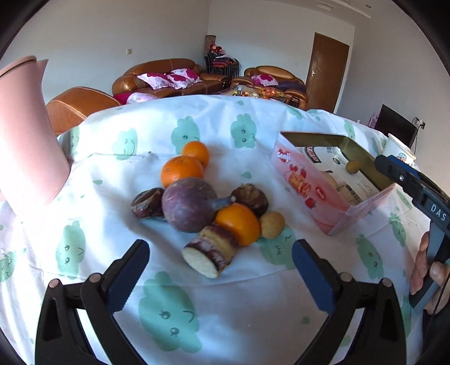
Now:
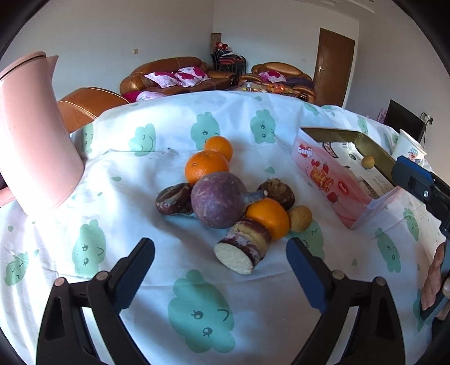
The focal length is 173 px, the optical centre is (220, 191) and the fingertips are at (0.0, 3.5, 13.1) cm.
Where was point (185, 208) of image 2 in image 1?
[158, 212]
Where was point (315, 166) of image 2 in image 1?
[293, 171]
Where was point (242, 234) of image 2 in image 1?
[206, 239]
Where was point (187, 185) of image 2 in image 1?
[159, 189]
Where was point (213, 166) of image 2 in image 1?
[186, 171]
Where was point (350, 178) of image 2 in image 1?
[328, 184]
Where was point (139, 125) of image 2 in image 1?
[122, 129]
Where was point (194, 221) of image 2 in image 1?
[167, 224]
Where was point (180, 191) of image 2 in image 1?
[152, 196]
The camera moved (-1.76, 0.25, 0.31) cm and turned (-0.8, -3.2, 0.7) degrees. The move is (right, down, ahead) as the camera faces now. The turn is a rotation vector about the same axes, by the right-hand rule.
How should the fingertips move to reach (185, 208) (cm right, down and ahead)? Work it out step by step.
In image 1: (158, 212)
Lens distortion: too large to triangulate
Depth ~ 14.6 cm
Right of the camera = (x - centre x) * depth / focal length = (185 - 220) * 14.6 / 173 = -3.0 cm
Down from the camera = (y - centre y) * depth / focal length = (208 - 191) * 14.6 / 173 = 1.4 cm
From the fingertips = (right, down, depth) - fingertips = (-3.0, 1.4, 14.6) - (0.0, 3.5, 13.1) = (-3.0, -2.1, 1.5) cm
Is that point where the fingertips would close? no
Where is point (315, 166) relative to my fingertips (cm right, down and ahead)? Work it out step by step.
In image 1: (293, 171)
Lens distortion: too large to triangulate
Depth ~ 19.5 cm
Right of the camera ~ 12.2 cm
Down from the camera ~ -3.2 cm
From the fingertips = (right, down, depth) - fingertips = (12.2, -3.2, 19.5) - (0.0, 3.5, 13.1) = (12.2, -6.7, 6.4) cm
Is that point where the fingertips would close? no
